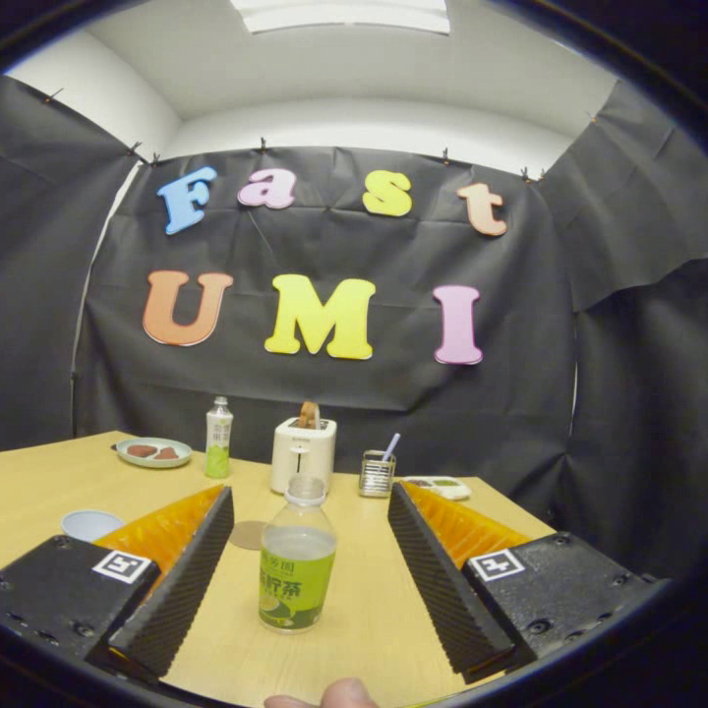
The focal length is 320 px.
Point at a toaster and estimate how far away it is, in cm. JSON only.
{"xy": [303, 453], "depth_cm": 59.5}
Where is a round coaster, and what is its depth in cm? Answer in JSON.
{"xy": [247, 535], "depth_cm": 40.0}
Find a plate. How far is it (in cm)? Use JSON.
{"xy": [153, 452], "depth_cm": 69.1}
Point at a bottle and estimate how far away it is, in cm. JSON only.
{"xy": [297, 554], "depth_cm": 18.7}
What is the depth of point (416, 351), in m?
0.894
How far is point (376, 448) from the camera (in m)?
0.870
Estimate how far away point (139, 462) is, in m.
0.605
